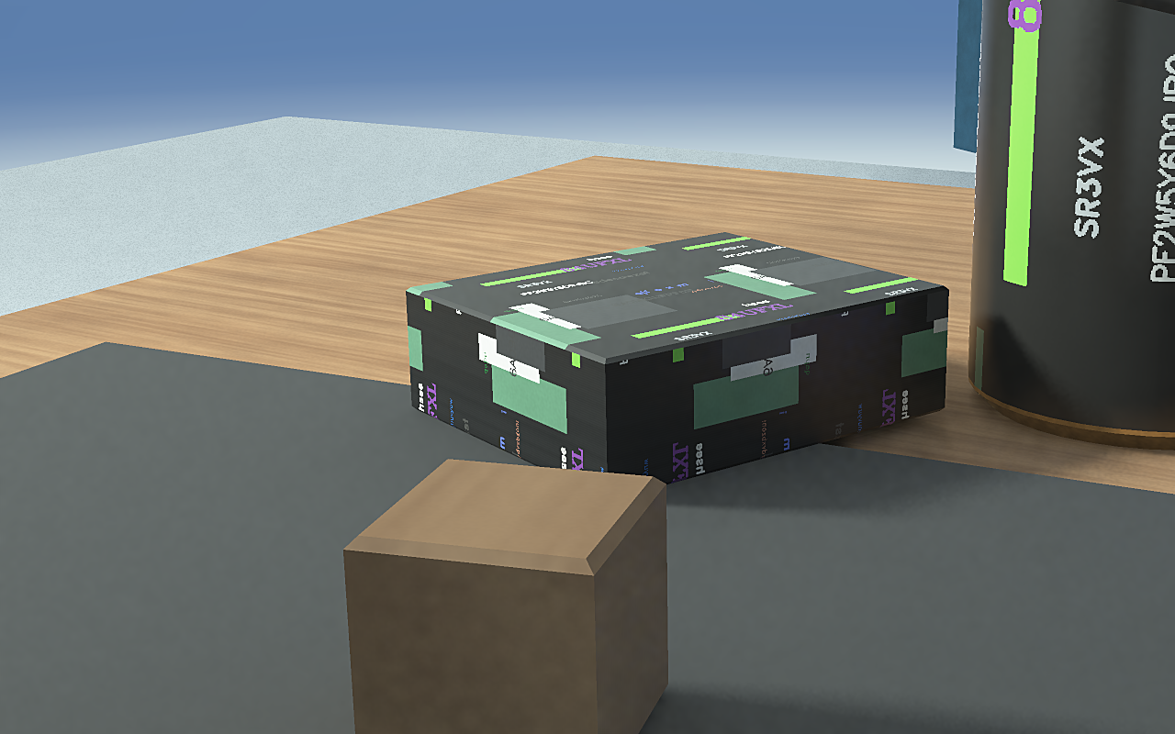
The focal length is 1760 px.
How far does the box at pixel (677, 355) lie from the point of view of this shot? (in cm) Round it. around 32 centimeters
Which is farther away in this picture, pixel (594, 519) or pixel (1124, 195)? pixel (1124, 195)
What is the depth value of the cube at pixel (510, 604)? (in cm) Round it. around 21 centimeters
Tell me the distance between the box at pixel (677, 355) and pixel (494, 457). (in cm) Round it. around 5 centimeters
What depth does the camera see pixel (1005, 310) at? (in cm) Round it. around 36 centimeters
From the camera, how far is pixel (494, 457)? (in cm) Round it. around 34 centimeters
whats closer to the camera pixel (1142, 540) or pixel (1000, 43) pixel (1142, 540)
